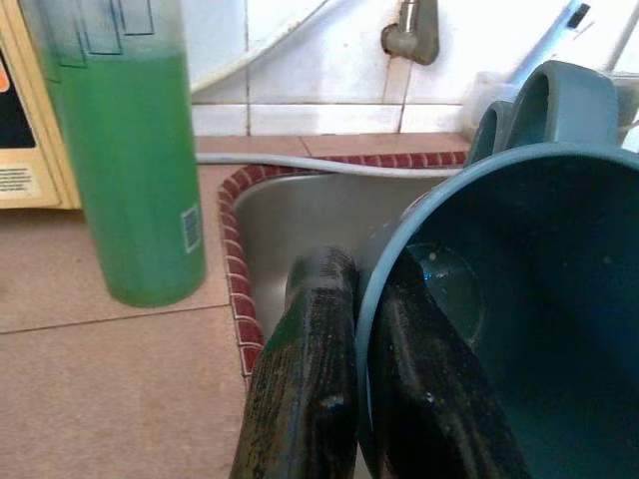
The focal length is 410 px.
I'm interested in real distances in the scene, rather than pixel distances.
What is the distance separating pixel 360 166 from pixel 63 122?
28.0cm

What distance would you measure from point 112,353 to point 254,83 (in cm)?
30.9

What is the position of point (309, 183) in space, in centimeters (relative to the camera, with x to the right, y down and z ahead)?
(-1.3, -5.3, 39.9)

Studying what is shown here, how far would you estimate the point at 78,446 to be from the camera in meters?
0.160

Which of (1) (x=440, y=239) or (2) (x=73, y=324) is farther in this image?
(2) (x=73, y=324)

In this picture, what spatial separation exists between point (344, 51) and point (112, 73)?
0.320 m

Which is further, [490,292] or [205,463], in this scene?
[205,463]

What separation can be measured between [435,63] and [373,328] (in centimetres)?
47.3

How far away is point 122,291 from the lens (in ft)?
0.714

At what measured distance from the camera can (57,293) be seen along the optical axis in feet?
0.737

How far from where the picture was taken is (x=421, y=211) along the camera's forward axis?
0.061m

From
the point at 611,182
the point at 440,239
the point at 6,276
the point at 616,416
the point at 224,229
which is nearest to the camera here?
the point at 611,182

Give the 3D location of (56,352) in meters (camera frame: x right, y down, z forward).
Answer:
(-0.129, 0.057, 0.195)

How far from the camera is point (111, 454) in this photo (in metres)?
0.159

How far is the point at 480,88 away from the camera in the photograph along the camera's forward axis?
45.8 centimetres

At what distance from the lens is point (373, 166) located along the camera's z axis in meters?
0.427

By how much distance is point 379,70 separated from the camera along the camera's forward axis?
1.473ft

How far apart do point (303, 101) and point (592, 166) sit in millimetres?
409

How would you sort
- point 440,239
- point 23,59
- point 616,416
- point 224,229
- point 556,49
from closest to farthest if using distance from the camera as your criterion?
point 616,416, point 440,239, point 23,59, point 224,229, point 556,49

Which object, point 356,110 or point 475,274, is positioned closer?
point 475,274

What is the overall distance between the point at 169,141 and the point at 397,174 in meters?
0.275

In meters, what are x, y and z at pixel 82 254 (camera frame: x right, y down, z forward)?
(-0.151, 0.012, 0.252)

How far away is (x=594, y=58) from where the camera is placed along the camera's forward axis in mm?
526
